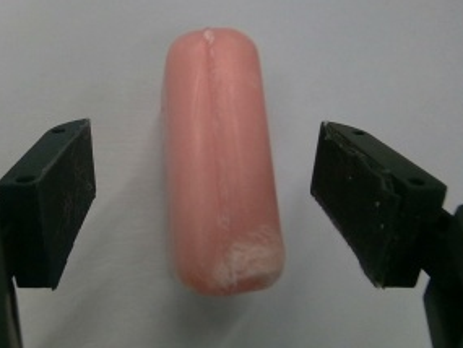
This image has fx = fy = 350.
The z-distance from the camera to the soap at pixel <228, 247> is 9 centimeters.
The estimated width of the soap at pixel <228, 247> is 3 centimeters.
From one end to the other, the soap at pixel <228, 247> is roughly 8 centimeters.
